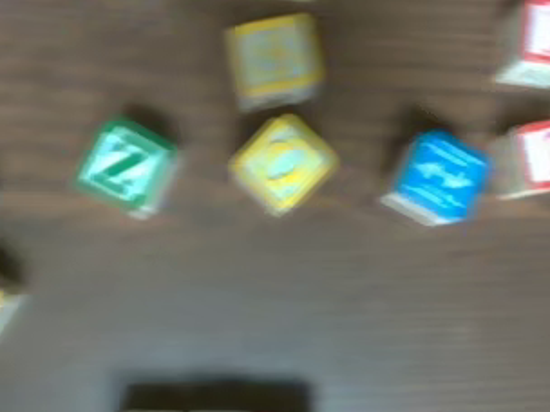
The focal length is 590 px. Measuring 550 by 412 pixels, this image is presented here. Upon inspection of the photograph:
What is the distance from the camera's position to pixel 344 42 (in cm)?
28.5

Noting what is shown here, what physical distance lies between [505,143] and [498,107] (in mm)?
28

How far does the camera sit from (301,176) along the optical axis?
0.248m

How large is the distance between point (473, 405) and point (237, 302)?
0.123 metres

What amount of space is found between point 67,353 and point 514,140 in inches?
8.69

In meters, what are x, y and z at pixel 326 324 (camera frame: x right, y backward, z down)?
(0.024, -0.272, 0.056)

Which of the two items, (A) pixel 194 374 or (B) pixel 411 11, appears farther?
(B) pixel 411 11

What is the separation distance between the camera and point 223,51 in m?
0.281

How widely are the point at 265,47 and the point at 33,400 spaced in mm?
186

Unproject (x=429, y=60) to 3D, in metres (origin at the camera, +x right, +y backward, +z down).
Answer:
(0.075, -0.287, -0.070)

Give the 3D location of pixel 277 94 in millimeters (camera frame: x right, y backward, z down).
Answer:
(1, -255, -47)

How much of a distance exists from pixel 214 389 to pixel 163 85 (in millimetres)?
142

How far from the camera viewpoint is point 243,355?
268mm

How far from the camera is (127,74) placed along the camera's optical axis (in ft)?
0.910

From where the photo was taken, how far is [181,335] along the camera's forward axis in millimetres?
268

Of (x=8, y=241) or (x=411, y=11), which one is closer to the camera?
(x=8, y=241)

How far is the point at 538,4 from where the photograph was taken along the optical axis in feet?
0.859

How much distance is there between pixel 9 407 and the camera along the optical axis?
0.260 metres

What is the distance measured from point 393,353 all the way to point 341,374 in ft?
0.088

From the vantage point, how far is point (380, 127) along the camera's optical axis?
282mm
